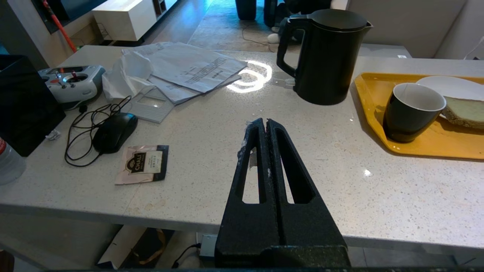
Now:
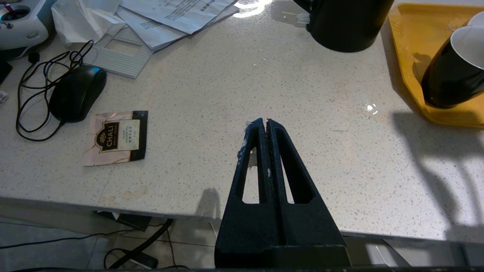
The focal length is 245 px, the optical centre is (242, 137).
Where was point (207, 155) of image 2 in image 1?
[215, 177]
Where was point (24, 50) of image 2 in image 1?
[77, 103]
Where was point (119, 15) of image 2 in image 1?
[150, 81]
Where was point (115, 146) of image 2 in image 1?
[142, 170]
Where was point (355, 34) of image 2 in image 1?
[328, 91]
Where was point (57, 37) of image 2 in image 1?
[102, 95]
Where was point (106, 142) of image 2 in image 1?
[134, 166]
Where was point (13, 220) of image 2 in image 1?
[23, 259]
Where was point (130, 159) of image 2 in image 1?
[153, 180]
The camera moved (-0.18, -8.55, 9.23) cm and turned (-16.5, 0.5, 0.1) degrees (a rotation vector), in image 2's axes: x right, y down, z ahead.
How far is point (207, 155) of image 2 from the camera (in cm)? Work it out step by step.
Match in image 1: (215, 177)
Lens distortion: small
Corrected for the turn = (215, 177) rotated by (16.5, -0.5, -0.1) degrees = (213, 106)
Disparity in y = 106 − 155 = -49 px
Pixels from centre = 106 − 137 = -31 px
Depth = (focal length × move down − pixels from centre × move ahead) / disparity = (245 × (-8.55) − (-31) × 9.23) / (-49) = (-2094.75 − (-286.13)) / (-49) = -1808.62 / (-49) = 36.9 cm
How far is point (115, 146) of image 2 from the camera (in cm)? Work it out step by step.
Match in image 1: (142, 170)
Lens distortion: small
Corrected for the turn = (142, 170) rotated by (16.5, -0.5, -0.1) degrees = (139, 99)
Disparity in y = 99 − 146 = -47 px
Pixels from centre = 99 − 137 = -38 px
Depth = (focal length × move down − pixels from centre × move ahead) / disparity = (245 × (-8.55) − (-38) × 9.23) / (-47) = (-2094.75 − (-350.74)) / (-47) = -1744.01 / (-47) = 37.1 cm
